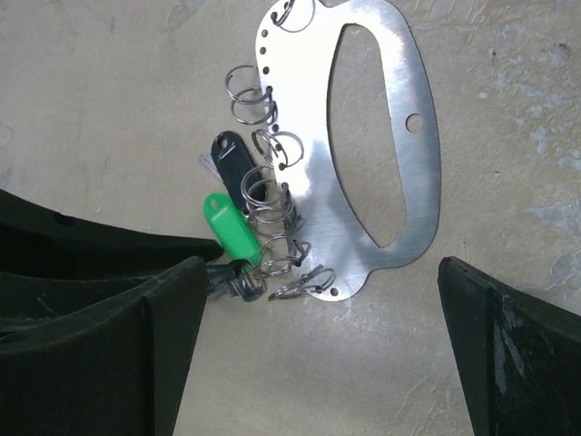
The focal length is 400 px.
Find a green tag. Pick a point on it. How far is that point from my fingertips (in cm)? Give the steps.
Where the fingertips would meet: at (322, 265), depth ≈ 15.0 cm
Green tag: at (224, 217), depth ≈ 21.6 cm
Ahead = object depth - fingertip depth = 21.6 - 15.0 = 6.6 cm
Right of the fingertips ≈ -5.4 cm
Down from the fingertips ≈ -1.9 cm
Total distance = √(ahead² + right² + down²) = √(6.6² + (-5.4)² + (-1.9)²) = 8.7 cm
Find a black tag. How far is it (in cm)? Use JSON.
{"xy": [232, 159], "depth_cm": 21.7}
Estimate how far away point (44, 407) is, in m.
0.064
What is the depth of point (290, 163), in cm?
20.2
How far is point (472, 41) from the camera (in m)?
0.157
